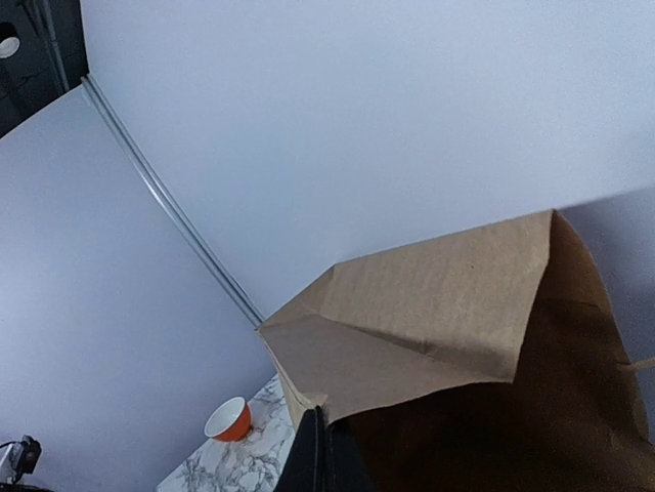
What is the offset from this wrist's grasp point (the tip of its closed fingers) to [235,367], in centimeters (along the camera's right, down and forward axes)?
(-21.6, 26.8, 76.3)

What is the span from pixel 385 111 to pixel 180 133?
417 millimetres

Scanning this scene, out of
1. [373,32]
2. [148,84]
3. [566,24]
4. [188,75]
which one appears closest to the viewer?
[566,24]

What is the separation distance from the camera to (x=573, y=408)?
7.04 inches

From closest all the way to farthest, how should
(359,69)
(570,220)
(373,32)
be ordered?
1. (570,220)
2. (373,32)
3. (359,69)

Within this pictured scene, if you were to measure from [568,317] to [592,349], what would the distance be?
0.095ft

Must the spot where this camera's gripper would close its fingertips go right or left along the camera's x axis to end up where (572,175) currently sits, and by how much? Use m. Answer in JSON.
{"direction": "right", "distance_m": 0.139}

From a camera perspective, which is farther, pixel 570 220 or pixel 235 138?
pixel 235 138

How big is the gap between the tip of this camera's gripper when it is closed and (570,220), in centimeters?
18.0

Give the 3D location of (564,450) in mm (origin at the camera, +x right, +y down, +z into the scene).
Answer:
(166, 140, 170)

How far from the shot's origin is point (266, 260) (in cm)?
59.7

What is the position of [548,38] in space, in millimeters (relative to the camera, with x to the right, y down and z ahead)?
(110, -98, 125)

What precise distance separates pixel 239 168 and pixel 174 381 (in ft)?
1.96

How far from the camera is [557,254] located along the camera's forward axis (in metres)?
0.18

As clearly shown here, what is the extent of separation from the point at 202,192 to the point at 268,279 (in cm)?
20.4

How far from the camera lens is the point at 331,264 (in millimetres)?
432

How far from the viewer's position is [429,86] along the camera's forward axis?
0.19m

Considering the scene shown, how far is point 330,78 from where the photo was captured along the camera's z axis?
248 millimetres

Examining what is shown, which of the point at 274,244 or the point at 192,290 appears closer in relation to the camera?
the point at 274,244

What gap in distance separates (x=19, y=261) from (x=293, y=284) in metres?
0.67

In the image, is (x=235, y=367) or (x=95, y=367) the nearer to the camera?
(x=95, y=367)

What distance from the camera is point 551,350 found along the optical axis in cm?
19.6

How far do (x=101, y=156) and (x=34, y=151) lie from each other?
19.4 cm

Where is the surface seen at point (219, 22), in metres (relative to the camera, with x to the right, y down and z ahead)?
(-0.099, -0.218, 0.293)

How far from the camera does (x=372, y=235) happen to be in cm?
33.2

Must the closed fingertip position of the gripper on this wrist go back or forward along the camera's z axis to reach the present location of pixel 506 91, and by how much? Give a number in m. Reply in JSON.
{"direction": "forward", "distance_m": 0.067}

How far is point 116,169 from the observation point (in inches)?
30.81
